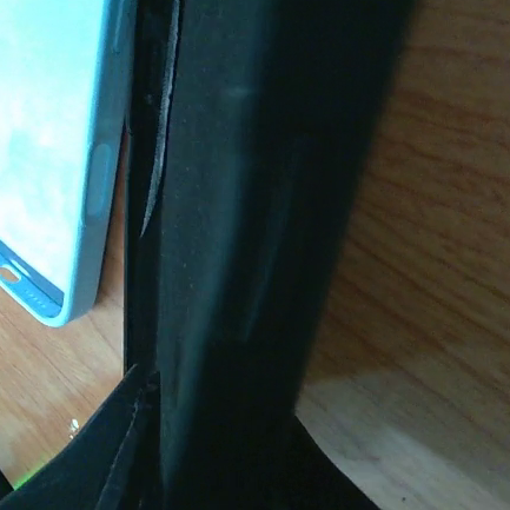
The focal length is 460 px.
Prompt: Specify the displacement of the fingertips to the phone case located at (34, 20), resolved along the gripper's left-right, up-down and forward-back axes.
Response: Left by 0.045 m, up by 0.065 m, forward by 0.066 m.

